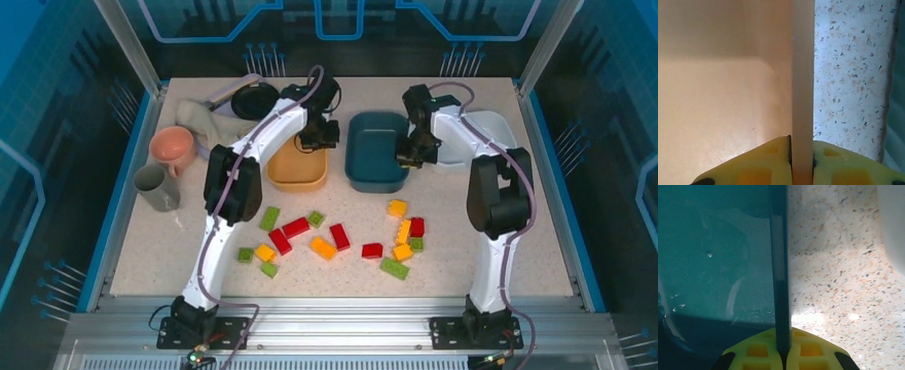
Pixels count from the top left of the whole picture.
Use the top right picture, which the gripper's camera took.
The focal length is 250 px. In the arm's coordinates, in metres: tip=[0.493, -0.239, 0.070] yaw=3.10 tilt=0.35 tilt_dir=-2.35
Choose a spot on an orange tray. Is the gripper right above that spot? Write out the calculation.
Orange tray: at (691, 101)
Going straight down, the gripper lands at: (783, 107)
Gap right in the image ≈ -0.048 m
Gap up in the image ≈ 0.006 m
Image right, in the arm's axes = (cos(yaw), sin(yaw)) = (cos(3.10), sin(3.10)) = (-0.999, 0.042)
Image up, in the arm's axes = (-sin(yaw), cos(yaw)) = (-0.042, -0.999)
Move = gap right * image right + gap up * image up = -0.048 * (-0.999, 0.042) + 0.006 * (-0.042, -0.999) = (0.048, -0.008) m
Goal = tip + move = (0.493, -0.239) + (0.048, -0.008) = (0.541, -0.247) m
Length of the move = sqrt(0.048^2 + (-0.008)^2) = 0.049 m
Lined up (within 0.02 m)? 0.049 >= 0.02, so no
